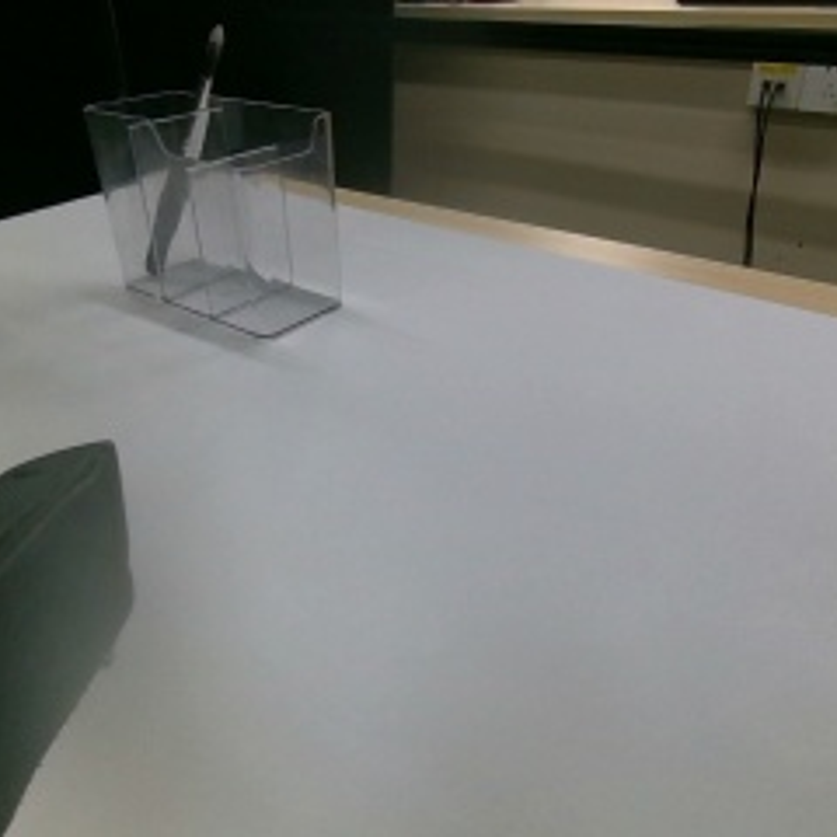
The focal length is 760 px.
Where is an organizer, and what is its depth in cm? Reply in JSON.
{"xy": [217, 169], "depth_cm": 34.5}
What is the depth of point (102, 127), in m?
0.386
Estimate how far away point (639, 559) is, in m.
0.242
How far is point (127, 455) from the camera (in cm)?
29.8
